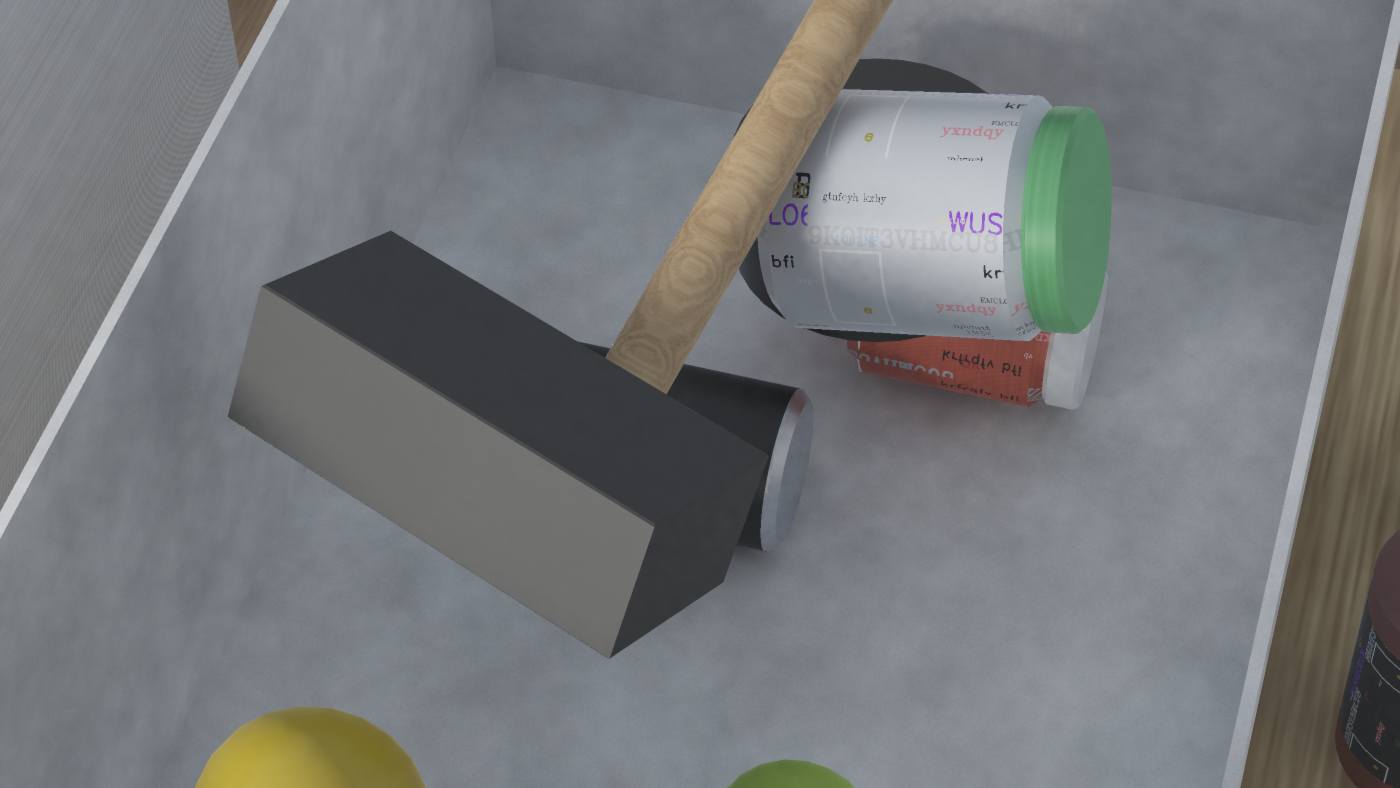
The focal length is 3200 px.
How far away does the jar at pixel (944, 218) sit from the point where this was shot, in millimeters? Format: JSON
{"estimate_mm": 1130}

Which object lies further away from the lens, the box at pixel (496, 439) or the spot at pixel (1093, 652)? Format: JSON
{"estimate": "spot at pixel (1093, 652)"}

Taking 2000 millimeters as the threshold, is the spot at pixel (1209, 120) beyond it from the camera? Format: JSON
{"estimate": false}

